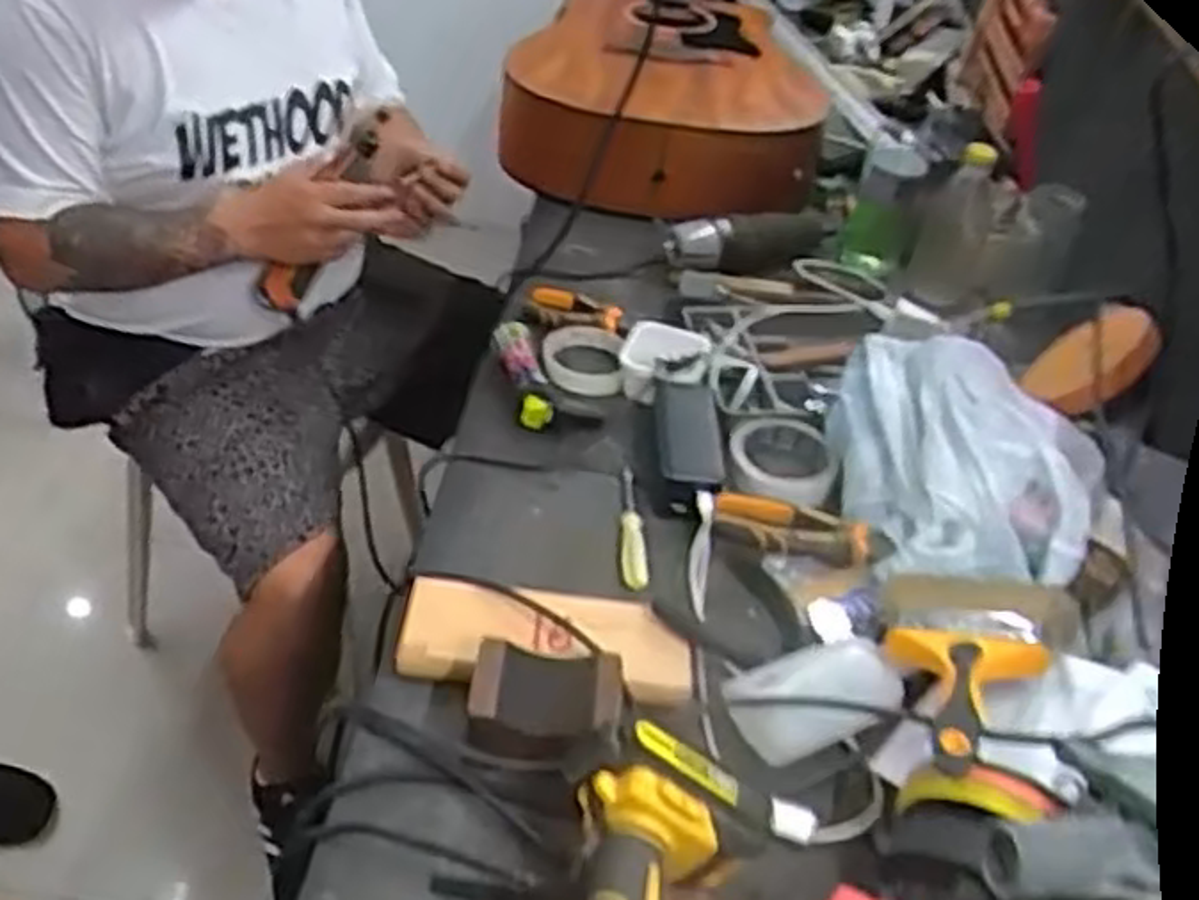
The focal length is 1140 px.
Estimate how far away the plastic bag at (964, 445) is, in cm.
87.4
